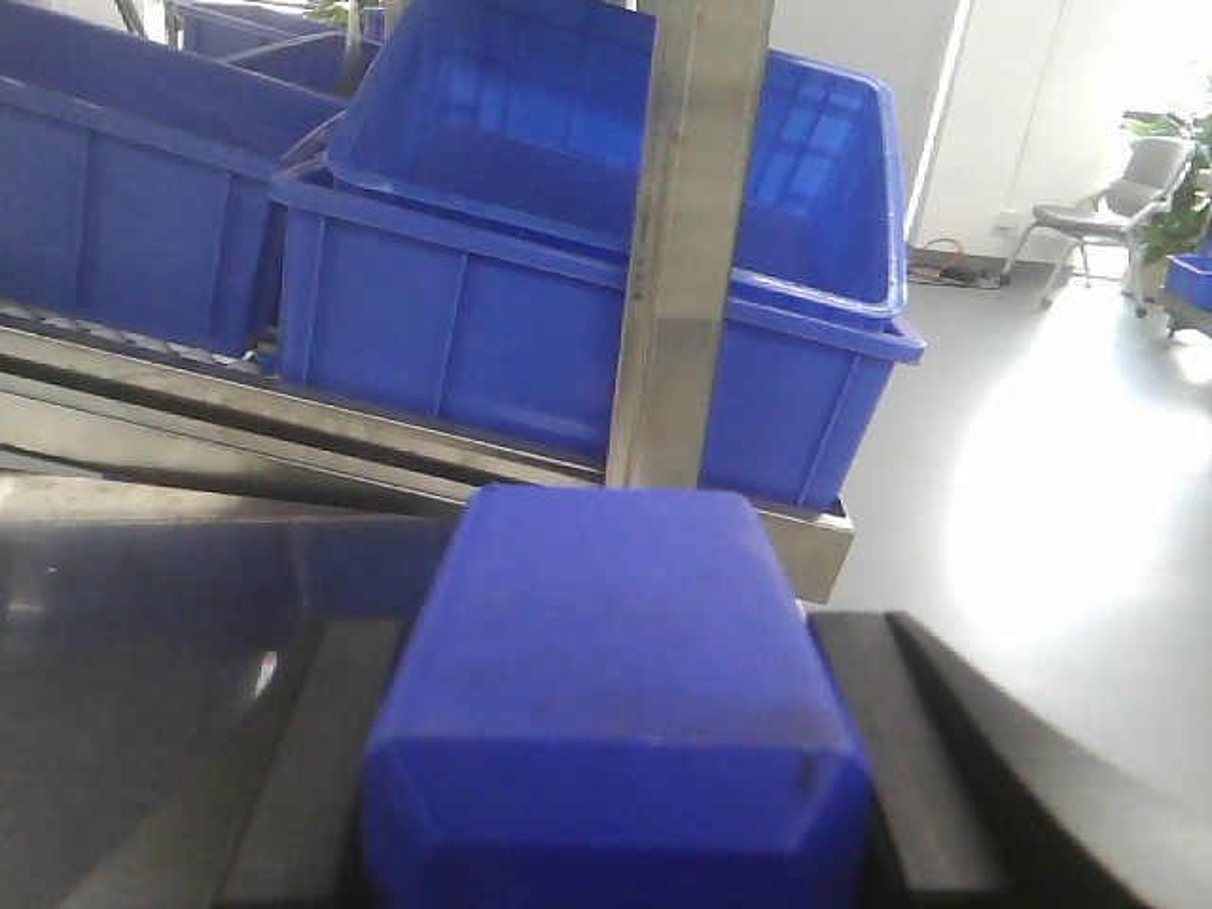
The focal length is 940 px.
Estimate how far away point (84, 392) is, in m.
0.652
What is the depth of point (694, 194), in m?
0.538
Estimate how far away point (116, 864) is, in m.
0.071
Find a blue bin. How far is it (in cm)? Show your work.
Location: (612, 730)
Opposite edges: (387, 697), (837, 697)
Size in pixels = 837 − 387 = 450 px
Actual size ≈ 3.8 cm
Distance = focal length × actual size ÷ size in pixels = 940 × 3.8 ÷ 450 = 7.9 cm
